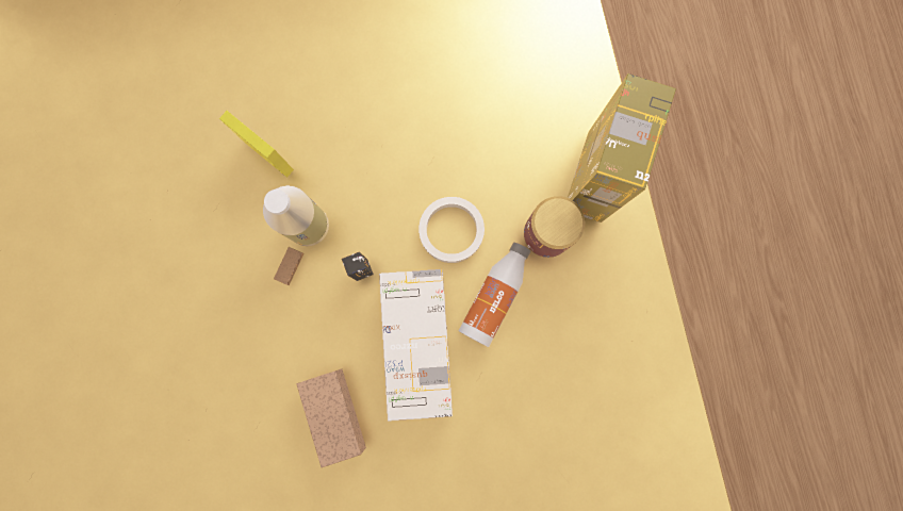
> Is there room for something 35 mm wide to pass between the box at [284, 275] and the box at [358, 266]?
yes
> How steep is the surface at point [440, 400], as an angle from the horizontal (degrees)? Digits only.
0
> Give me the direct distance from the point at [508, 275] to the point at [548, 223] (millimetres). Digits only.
103
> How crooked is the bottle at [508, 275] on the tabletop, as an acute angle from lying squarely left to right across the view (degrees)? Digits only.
62
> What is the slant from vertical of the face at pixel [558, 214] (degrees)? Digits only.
90
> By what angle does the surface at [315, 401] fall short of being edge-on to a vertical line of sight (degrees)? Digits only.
90
